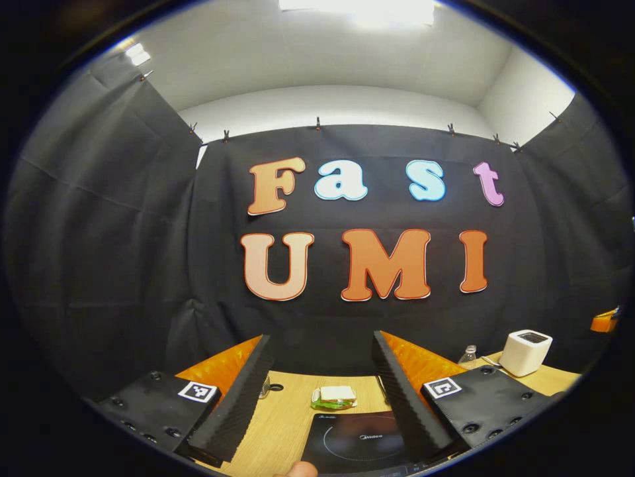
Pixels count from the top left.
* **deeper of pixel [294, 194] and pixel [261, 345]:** Pixel [294, 194]
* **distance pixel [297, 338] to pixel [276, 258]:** 38 cm
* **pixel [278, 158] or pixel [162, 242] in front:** Pixel [162, 242]
